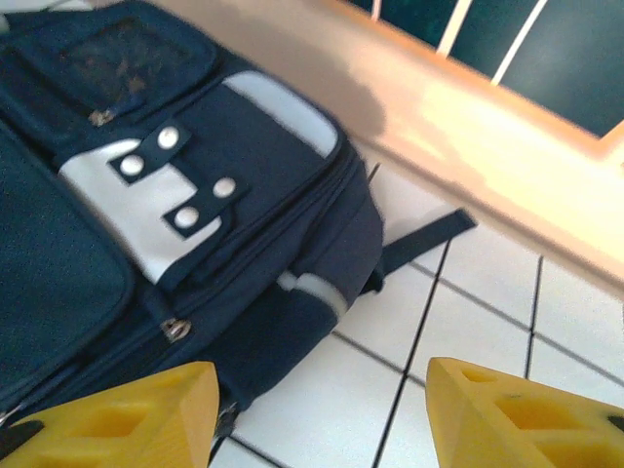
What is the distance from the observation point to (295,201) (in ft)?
0.938

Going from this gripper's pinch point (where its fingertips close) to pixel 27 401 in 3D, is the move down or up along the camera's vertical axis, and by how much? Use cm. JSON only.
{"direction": "down", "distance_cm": 4.2}

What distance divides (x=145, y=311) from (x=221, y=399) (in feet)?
0.213

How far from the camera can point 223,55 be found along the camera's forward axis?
352mm

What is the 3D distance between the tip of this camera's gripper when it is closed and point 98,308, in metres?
0.162

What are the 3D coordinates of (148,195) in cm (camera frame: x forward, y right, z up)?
(26.2, -11.1, 2.9)

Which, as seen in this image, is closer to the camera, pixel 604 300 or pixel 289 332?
pixel 289 332

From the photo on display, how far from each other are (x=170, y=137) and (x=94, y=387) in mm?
172

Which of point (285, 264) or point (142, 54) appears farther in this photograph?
point (142, 54)

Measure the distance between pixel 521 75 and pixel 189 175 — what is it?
29.8 cm

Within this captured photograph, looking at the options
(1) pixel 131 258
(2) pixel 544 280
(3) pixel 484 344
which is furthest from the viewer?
(2) pixel 544 280

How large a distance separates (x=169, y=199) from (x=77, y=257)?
0.225 ft

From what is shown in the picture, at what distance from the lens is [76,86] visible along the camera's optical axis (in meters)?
0.298

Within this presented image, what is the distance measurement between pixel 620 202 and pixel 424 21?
0.846ft

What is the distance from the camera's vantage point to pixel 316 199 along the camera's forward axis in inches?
11.45

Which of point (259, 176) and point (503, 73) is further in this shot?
point (503, 73)

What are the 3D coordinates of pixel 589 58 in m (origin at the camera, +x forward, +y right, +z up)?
(0.309, 0.225, 0.145)

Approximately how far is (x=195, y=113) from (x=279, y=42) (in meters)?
0.167

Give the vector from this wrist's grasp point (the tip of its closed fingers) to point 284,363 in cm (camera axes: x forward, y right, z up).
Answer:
(13.2, -1.8, -3.9)

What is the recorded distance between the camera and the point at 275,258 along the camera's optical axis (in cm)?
26.6

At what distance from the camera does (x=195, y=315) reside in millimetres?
227

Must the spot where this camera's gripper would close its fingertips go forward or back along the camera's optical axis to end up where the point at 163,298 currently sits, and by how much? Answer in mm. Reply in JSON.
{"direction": "forward", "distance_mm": 129}

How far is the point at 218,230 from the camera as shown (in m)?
0.255

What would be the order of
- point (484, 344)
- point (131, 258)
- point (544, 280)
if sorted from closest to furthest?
1. point (131, 258)
2. point (484, 344)
3. point (544, 280)

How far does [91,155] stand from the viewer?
264 millimetres

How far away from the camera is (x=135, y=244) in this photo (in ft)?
0.772

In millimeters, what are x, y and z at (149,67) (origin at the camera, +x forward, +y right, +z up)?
(332, -141, 148)
